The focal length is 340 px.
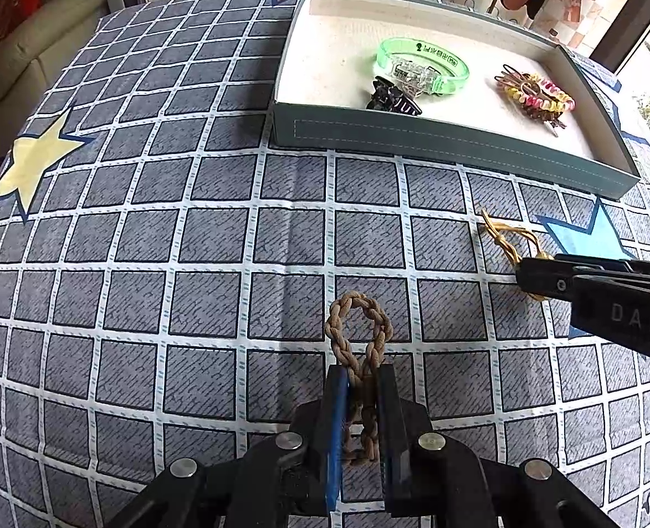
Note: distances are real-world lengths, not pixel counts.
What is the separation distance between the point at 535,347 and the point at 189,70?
0.332 metres

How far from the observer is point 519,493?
0.052m

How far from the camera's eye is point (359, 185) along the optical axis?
0.197 metres

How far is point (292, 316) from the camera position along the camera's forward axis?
16.5cm

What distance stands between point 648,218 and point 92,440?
17.93 inches

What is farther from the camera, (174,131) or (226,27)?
(226,27)

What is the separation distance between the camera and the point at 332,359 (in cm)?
15.6

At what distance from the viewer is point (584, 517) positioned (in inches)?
1.48

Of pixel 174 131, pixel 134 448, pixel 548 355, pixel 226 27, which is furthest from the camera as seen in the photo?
pixel 226 27

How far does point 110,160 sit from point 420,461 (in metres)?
0.254

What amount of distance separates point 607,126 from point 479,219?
0.197 metres

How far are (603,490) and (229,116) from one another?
0.355 metres

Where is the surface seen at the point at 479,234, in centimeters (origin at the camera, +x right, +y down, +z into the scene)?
(9.2, -1.9, 19.0)

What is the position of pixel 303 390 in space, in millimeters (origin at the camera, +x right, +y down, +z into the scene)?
(-11, 58, 151)

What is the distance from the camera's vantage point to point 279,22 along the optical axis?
283 millimetres

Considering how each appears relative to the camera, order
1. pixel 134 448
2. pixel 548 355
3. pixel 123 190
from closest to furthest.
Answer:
pixel 134 448
pixel 548 355
pixel 123 190

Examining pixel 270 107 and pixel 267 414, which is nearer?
pixel 267 414

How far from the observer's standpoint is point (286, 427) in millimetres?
143

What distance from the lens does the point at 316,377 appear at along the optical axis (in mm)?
153

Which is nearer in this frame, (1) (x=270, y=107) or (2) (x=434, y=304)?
(2) (x=434, y=304)

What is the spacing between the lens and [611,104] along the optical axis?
29.0 centimetres

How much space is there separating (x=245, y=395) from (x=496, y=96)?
29.3 centimetres

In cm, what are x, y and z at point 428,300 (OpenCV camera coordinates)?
(5.4, 1.8, 17.1)
